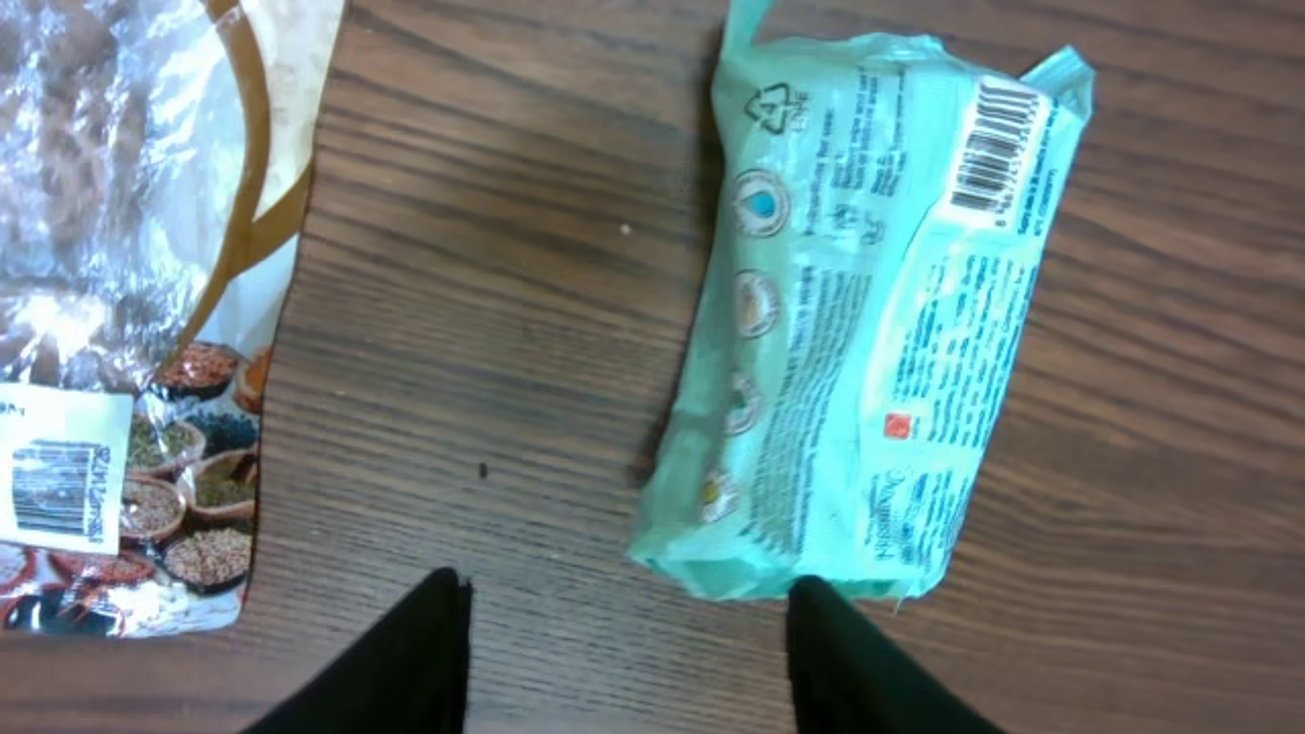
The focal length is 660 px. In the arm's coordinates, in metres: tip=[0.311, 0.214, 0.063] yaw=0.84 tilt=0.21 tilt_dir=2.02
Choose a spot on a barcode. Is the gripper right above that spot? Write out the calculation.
Barcode: pixel (62, 467)
Spot straight below the gripper: (624, 439)
Gap right in the picture ≈ -0.116 m
Gap up in the picture ≈ 0.004 m
Picture right, in the arm's axes = (cos(yaw), sin(yaw)) = (cos(0.84), sin(0.84)) = (0.667, 0.745)
Picture up, in the arm's axes = (-sin(yaw), cos(yaw)) = (-0.745, 0.667)
Move = gap right × picture right + gap up × picture up = -0.116 × (0.667, 0.745) + 0.004 × (-0.745, 0.667) = (-0.080, -0.084) m
Target = tip + move = (0.311, 0.214) + (-0.080, -0.084) = (0.231, 0.130) m
Distance to move = √((-0.080)² + (-0.084)²) = 0.116 m
Lined up (within 0.02 m)? 0.116 ≥ 0.02, so no
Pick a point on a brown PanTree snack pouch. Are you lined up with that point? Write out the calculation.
Brown PanTree snack pouch: pixel (160, 90)
Spot straight below the gripper: (624, 439)
Gap right in the picture ≈ -0.090 m
Gap up in the picture ≈ 0.078 m
Picture right, in the arm's axes = (cos(yaw), sin(yaw)) = (cos(0.84), sin(0.84)) = (0.667, 0.745)
Picture up, in the arm's axes = (-sin(yaw), cos(yaw)) = (-0.745, 0.667)
Move = gap right × picture right + gap up × picture up = -0.090 × (0.667, 0.745) + 0.078 × (-0.745, 0.667) = (-0.118, -0.015) m
Target = tip + move = (0.311, 0.214) + (-0.118, -0.015) = (0.193, 0.199) m
Distance to move = √((-0.118)² + (-0.015)²) = 0.119 m
Lined up (within 0.02 m)? 0.119 ≥ 0.02, so no
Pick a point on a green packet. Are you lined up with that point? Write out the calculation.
Green packet: pixel (900, 151)
Spot straight below the gripper: (624, 439)
Gap right in the picture ≈ 0.050 m
Gap up in the picture ≈ 0.066 m
Picture right, in the arm's axes = (cos(yaw), sin(yaw)) = (cos(0.84), sin(0.84)) = (0.667, 0.745)
Picture up, in the arm's axes = (-sin(yaw), cos(yaw)) = (-0.745, 0.667)
Move = gap right × picture right + gap up × picture up = 0.050 × (0.667, 0.745) + 0.066 × (-0.745, 0.667) = (-0.016, 0.081) m
Target = tip + move = (0.311, 0.214) + (-0.016, 0.081) = (0.295, 0.295) m
Distance to move = √((-0.016)² + 0.081²) = 0.083 m
Lined up (within 0.02 m)? 0.083 ≥ 0.02, so no
